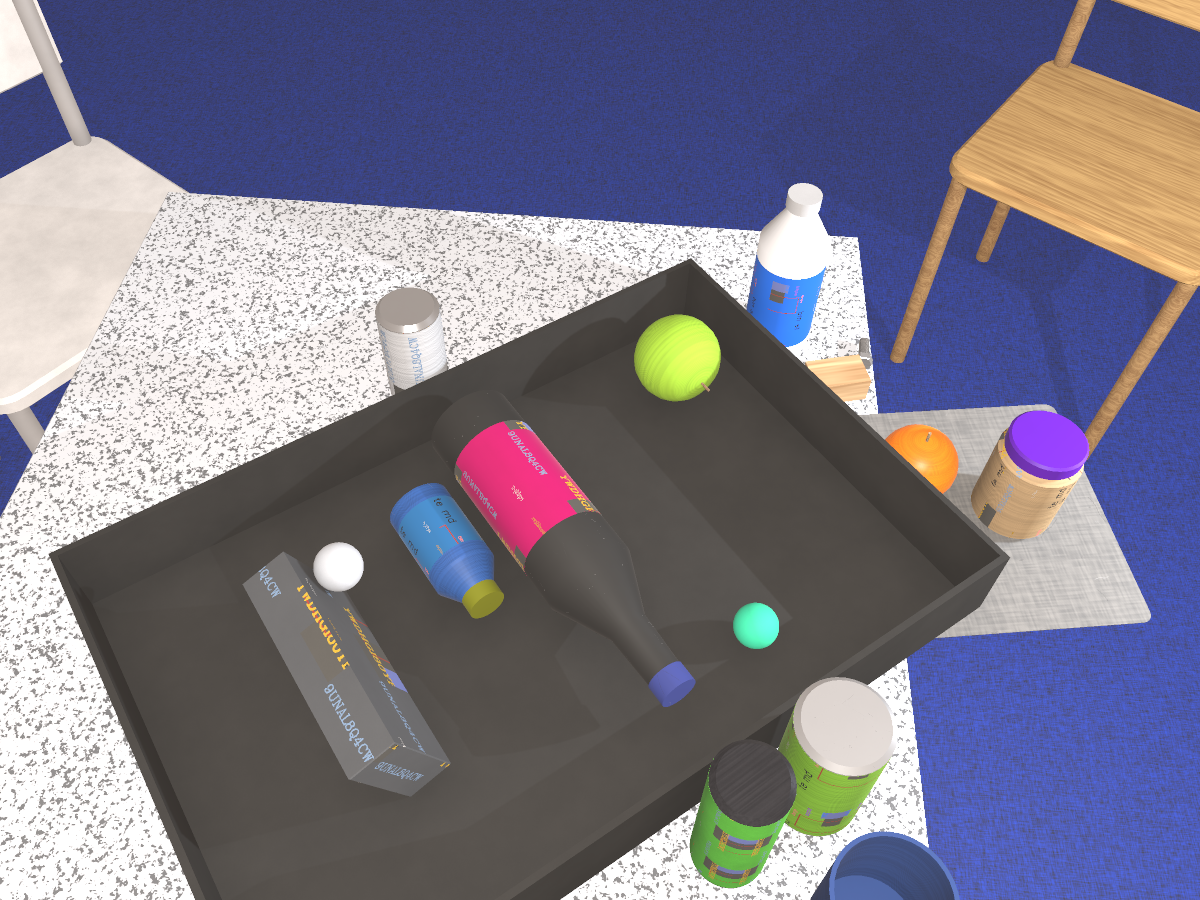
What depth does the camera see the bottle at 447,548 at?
81.4 cm
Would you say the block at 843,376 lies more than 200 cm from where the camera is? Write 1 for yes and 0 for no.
0
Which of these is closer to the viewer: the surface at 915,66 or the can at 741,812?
the can at 741,812
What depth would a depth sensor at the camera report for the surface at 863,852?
67.9 cm
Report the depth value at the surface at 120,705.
70.8 cm
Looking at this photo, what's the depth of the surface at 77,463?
92.6 cm
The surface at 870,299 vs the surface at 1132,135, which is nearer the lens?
the surface at 1132,135
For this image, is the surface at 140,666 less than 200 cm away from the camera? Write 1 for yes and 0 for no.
1
